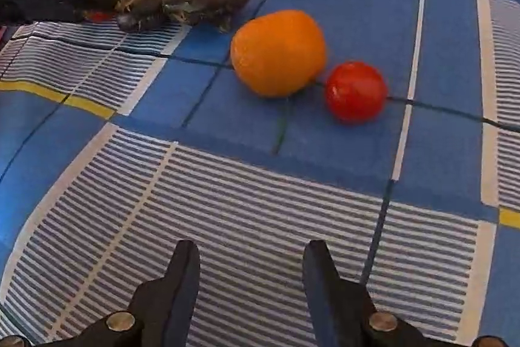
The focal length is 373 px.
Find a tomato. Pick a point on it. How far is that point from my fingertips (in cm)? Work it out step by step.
Where the fingertips would meet: at (253, 253), depth: about 12.9 cm
Tomato: at (356, 92), depth: about 14.2 cm
Ahead = object depth - fingertip depth = 14.2 - 12.9 = 1.3 cm
Right of the fingertips: about 4.1 cm
Down from the fingertips: about -6.0 cm
Total distance = sqrt(ahead^2 + right^2 + down^2) = sqrt(1.3^2 + 4.1^2 + (-6.0)^2) = 7.4 cm
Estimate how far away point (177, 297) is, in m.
0.087
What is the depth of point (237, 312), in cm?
11.9
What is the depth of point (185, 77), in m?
0.190
